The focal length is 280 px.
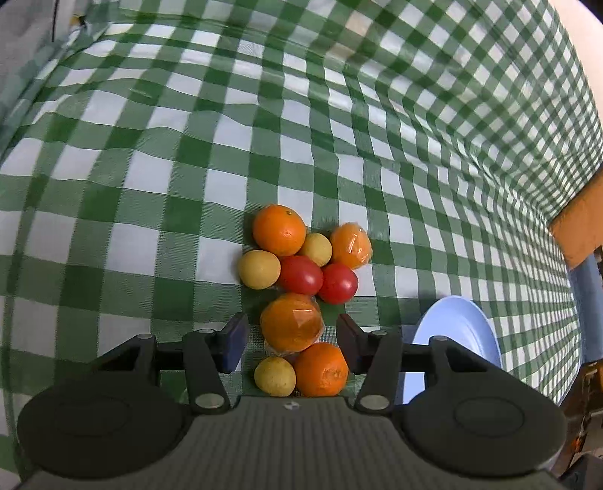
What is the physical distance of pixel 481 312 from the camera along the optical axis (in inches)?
10.77

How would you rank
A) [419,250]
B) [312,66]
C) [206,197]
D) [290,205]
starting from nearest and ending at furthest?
[206,197], [290,205], [419,250], [312,66]

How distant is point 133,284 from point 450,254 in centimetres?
34.6

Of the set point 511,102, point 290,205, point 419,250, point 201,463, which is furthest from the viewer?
point 511,102

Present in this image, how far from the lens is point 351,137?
1.019ft

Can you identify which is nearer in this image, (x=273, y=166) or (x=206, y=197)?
(x=206, y=197)

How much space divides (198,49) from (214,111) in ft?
0.390

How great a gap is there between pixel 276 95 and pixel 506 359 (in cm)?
50.2

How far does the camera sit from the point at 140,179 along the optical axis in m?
0.178

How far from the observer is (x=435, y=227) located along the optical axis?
1.061ft

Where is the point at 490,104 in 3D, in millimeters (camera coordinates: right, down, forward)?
(389, -289, 393)

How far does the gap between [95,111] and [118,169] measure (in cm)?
6.9

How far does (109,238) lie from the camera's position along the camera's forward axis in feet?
0.511

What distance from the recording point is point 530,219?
0.585 m

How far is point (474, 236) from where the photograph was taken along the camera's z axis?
372 mm

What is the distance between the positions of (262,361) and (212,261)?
0.076 metres

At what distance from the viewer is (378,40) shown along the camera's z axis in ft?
1.025

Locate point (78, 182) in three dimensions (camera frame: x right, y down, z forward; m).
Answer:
(-0.153, -0.049, 0.152)

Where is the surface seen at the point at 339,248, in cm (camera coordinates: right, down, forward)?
(3.7, -0.2, 22.7)

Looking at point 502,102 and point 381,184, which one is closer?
point 381,184

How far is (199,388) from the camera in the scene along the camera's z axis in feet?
0.209

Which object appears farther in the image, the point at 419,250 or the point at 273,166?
the point at 419,250

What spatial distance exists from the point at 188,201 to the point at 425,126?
0.420 m
